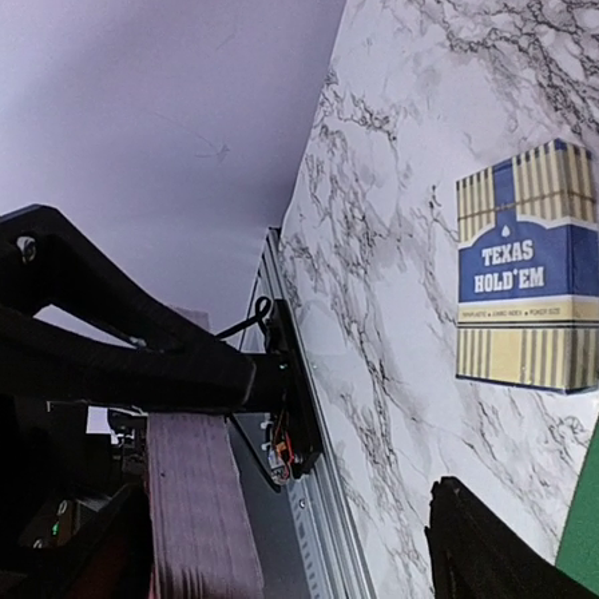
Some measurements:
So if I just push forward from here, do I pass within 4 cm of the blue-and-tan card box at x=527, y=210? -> no
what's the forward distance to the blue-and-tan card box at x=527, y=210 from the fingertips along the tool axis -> It's 8.9 cm.
